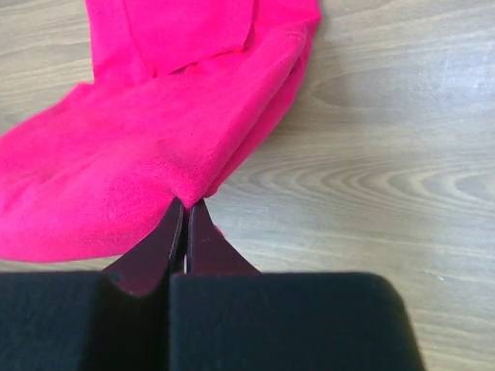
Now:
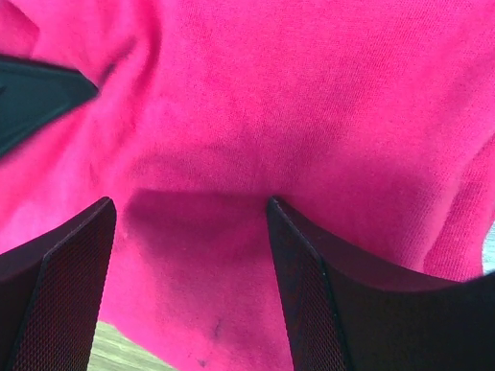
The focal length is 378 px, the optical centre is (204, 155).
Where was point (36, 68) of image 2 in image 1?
moved
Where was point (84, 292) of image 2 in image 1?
on the gripper
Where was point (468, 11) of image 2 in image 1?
out of view
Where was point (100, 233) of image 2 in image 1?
on the gripper
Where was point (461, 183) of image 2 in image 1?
out of view
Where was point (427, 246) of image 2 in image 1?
out of view
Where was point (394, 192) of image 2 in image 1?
out of view
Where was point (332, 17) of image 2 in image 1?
out of view
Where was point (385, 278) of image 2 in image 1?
on the gripper
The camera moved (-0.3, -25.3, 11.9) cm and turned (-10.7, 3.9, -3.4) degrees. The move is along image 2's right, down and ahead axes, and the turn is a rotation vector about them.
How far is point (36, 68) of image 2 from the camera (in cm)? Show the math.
Match in image 1: it moved, so can't triangulate
Depth ≈ 13.8 cm
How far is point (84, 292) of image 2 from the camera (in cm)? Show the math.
Match in image 1: it moves with the camera, so can't triangulate
Depth ≈ 11.2 cm
